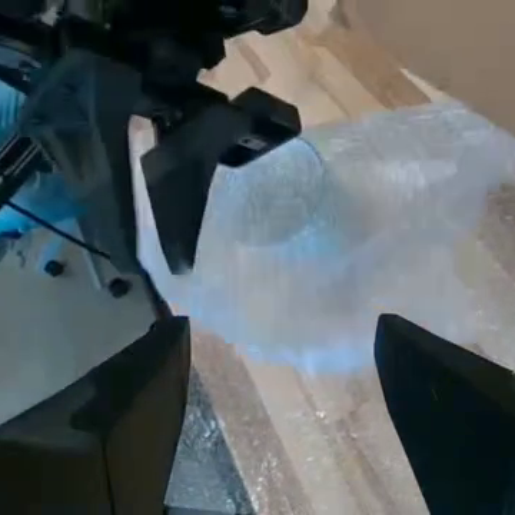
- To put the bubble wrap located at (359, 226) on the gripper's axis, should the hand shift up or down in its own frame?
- Shift down.
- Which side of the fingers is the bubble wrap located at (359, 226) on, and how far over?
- Estimate: 88mm right.
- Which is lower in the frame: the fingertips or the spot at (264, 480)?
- The spot at (264, 480) is lower in the frame.
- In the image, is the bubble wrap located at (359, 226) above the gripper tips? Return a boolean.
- True.
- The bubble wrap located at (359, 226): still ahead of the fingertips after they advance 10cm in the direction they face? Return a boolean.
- True
